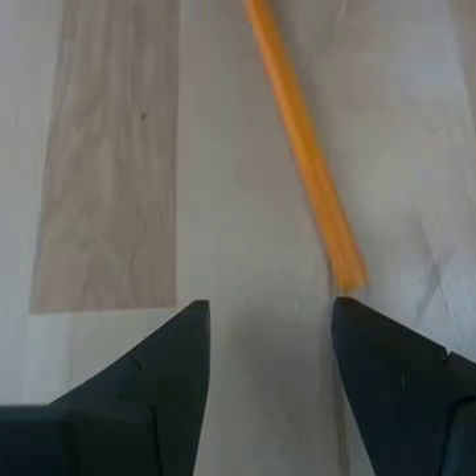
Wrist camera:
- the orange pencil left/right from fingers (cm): right 2
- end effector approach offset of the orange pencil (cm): 2
